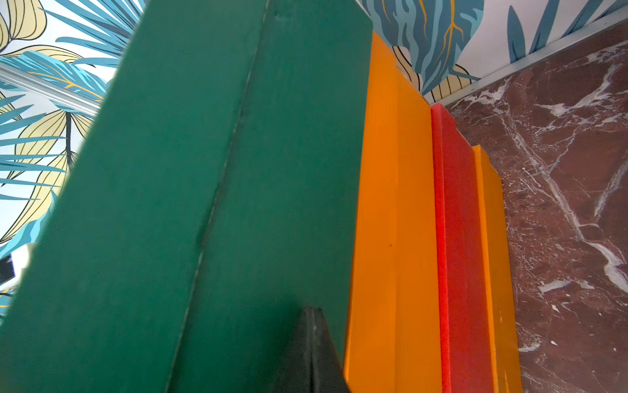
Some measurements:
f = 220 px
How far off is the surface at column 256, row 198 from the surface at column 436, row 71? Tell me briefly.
Best guess: 53.7cm.
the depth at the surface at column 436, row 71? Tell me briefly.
Estimated at 46.9cm.
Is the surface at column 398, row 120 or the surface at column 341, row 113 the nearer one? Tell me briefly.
The surface at column 341, row 113, by the look of it.
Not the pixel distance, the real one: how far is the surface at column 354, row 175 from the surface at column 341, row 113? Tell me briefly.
It comes to 3.6cm.
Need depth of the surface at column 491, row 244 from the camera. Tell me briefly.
About 28.3cm.
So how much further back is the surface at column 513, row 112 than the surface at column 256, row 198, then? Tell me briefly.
It's 30.0cm deeper.
